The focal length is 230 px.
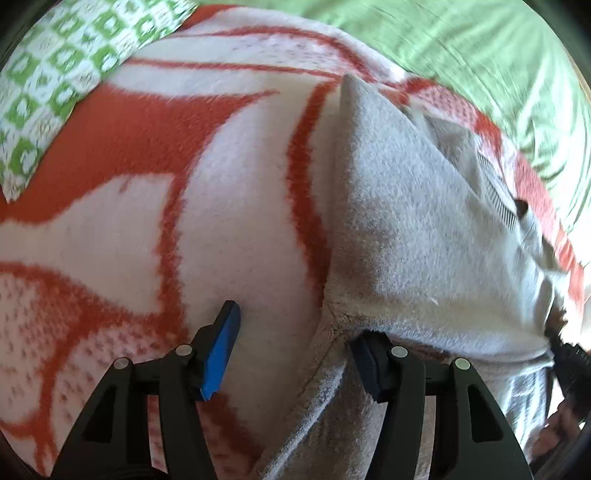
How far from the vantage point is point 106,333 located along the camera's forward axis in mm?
88

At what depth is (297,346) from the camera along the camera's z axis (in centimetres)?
10.6

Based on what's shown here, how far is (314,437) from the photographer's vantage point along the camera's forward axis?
0.292 ft

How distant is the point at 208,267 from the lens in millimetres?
112

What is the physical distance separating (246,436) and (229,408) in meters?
0.020

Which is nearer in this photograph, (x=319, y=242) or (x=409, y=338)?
(x=409, y=338)

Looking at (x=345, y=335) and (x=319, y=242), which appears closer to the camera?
(x=345, y=335)

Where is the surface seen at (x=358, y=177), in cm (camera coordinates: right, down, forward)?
(3.8, -4.0, 12.3)

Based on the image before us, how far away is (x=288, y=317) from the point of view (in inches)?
4.35

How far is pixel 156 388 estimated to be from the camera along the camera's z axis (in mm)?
59

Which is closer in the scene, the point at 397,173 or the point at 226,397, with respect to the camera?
the point at 226,397

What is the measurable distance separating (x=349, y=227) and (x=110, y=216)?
147 millimetres

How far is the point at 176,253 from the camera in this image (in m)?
0.113

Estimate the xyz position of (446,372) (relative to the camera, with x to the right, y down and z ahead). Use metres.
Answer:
(0.059, 0.048, 0.062)

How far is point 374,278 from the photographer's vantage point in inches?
4.11

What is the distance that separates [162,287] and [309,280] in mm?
80

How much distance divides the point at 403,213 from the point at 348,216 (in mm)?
35
